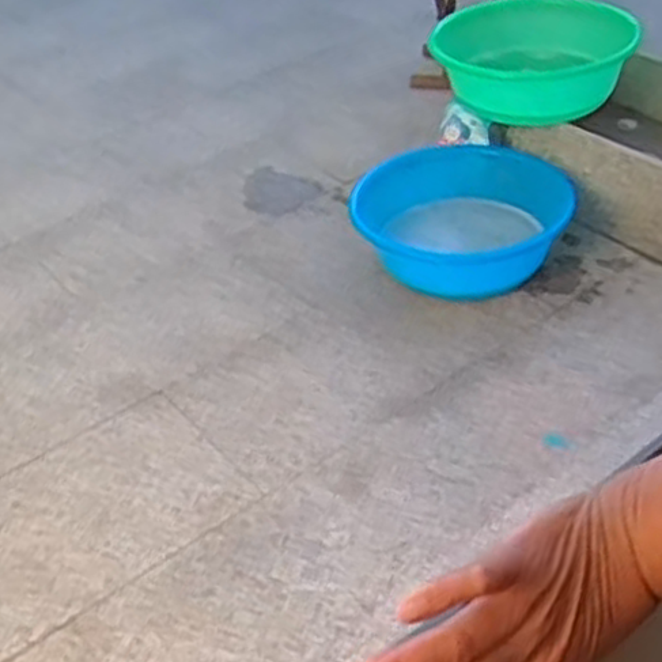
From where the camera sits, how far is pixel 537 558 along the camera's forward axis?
0.444m

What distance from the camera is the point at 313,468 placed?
4.422 feet

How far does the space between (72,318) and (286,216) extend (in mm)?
452

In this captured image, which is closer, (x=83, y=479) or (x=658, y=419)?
(x=658, y=419)

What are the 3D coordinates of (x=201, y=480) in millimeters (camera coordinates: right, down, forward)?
(-178, 206, 1346)

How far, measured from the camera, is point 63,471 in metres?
1.387

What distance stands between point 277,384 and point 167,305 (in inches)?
12.27

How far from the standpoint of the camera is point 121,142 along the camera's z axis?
219.8 centimetres

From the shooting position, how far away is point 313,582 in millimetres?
1197

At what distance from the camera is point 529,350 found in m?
1.491

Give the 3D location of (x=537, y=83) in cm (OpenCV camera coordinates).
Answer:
(36.0, -43.2, 164.3)

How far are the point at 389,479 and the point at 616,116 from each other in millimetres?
1027

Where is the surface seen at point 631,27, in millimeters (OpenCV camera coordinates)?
(542, -548, 1689)

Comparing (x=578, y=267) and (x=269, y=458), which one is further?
(x=578, y=267)

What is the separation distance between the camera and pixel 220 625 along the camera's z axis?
3.817 ft

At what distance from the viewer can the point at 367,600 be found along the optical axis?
116.3 centimetres

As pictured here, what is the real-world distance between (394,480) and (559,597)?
2.858ft

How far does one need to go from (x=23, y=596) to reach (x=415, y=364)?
0.640 m

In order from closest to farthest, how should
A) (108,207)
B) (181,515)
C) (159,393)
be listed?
(181,515)
(159,393)
(108,207)

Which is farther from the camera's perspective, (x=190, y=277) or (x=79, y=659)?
(x=190, y=277)

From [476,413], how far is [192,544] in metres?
0.445

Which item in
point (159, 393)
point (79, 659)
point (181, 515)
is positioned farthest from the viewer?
point (159, 393)

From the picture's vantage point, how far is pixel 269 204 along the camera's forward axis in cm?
191.5
